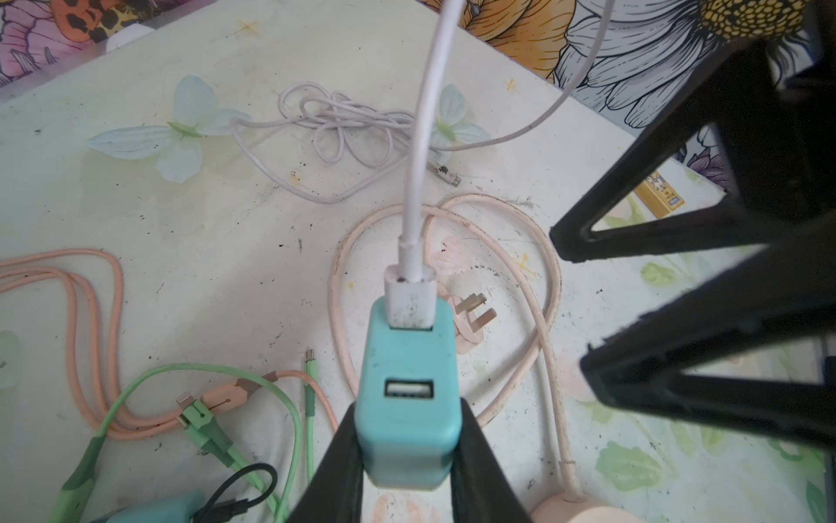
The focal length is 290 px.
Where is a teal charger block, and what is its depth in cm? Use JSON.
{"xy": [407, 412], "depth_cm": 6.9}
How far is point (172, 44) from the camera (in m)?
0.292
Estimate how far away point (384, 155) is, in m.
0.285
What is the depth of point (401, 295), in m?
0.078
